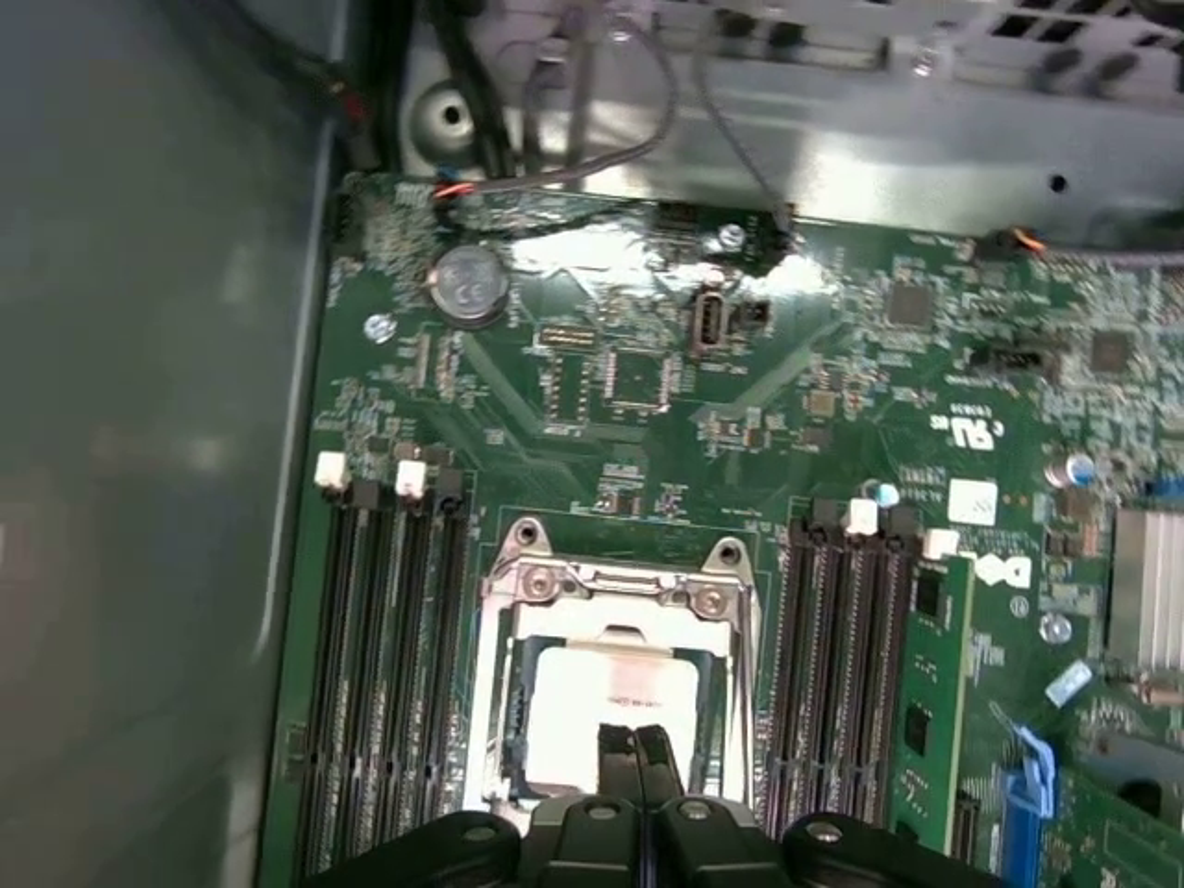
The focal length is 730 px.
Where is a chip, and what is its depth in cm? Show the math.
Position in the image: (911, 300)
Opposite edges: (886, 302), (932, 308)
Span in the image = √((932 - 886)² + (308 - 302)²) = 46 px
Physical span ≈ 1.3 cm
Depth = focal length · physical span / span in the image = 730 · 1.3 / 46 = 20.6 cm
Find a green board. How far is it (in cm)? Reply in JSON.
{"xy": [581, 415], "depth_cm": 20.2}
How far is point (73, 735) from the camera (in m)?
0.121
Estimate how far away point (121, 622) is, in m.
0.131
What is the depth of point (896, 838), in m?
0.100
